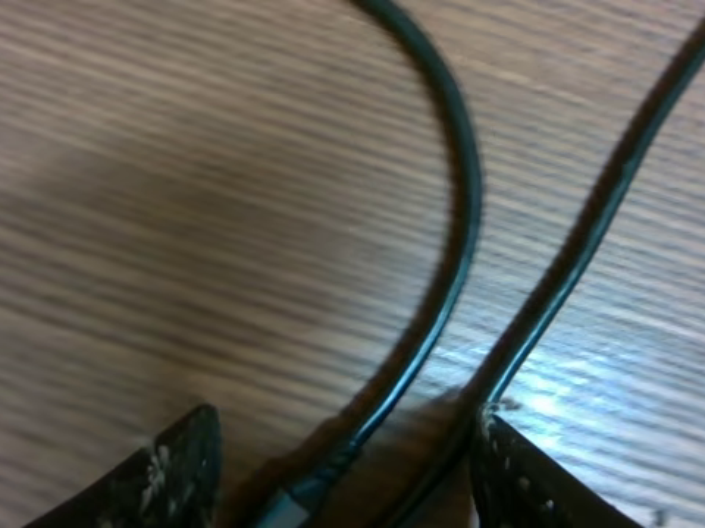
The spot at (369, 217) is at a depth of 0.112 m.
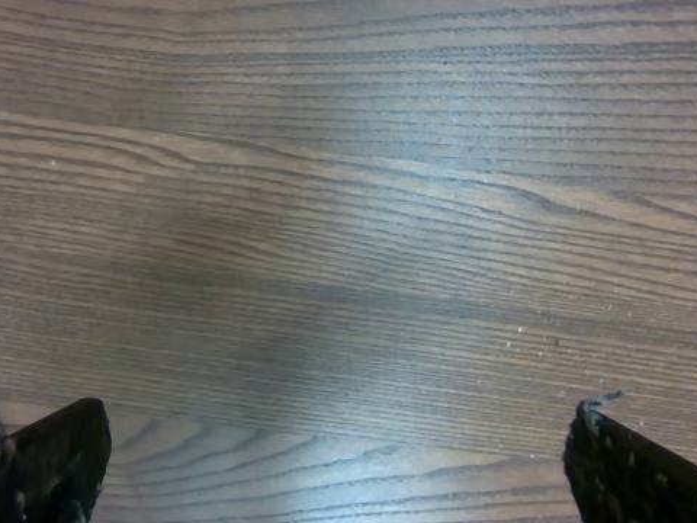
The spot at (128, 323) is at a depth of 0.263 m.
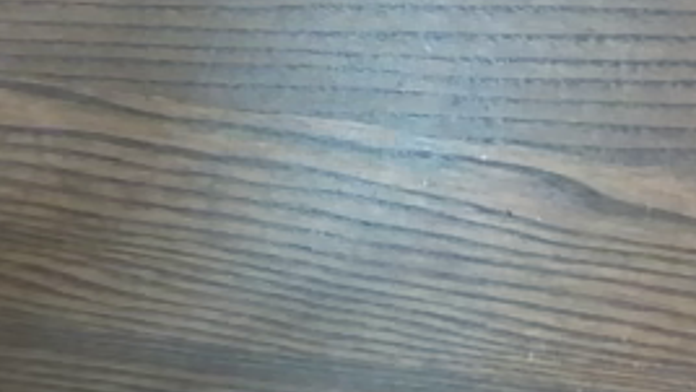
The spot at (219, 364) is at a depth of 0.258 m.
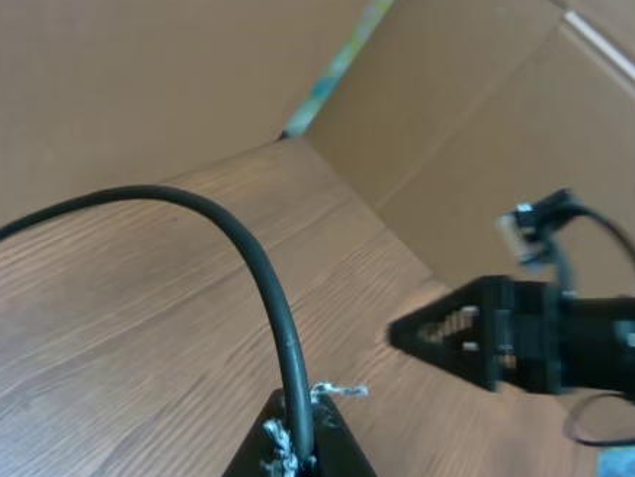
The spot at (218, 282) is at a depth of 0.625 m.
